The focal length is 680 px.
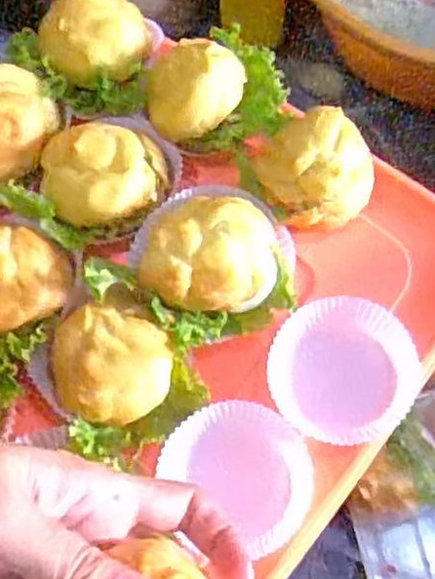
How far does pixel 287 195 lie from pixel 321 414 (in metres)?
0.117

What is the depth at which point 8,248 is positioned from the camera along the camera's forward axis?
34.0 centimetres

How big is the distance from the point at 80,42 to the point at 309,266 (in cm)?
18.0

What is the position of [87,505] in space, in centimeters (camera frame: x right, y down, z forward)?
(-4.6, 7.6, 24.3)

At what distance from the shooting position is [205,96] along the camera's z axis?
14.36 inches

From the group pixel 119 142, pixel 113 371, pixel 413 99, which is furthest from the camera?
pixel 413 99

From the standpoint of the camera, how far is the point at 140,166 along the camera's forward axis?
354 mm

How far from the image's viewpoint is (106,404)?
328mm

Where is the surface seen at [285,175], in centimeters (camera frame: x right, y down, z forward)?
(3.5, -5.9, 34.9)

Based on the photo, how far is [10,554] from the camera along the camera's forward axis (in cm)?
20.9

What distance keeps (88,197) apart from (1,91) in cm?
8.0

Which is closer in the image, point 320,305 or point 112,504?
point 112,504

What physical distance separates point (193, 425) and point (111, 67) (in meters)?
0.206

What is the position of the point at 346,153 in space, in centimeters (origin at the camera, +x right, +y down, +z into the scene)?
(6.5, -6.9, 34.2)

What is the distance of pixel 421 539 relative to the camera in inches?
17.96

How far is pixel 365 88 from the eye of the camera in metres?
0.616

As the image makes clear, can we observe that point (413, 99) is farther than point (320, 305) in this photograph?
Yes

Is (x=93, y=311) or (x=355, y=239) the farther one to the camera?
(x=355, y=239)

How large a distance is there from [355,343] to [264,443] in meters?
0.071

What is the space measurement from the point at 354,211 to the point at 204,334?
10.4cm

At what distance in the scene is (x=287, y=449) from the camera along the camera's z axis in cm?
33.5

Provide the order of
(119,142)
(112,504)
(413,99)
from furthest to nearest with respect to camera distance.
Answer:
(413,99) → (119,142) → (112,504)

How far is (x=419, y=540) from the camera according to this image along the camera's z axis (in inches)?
17.96
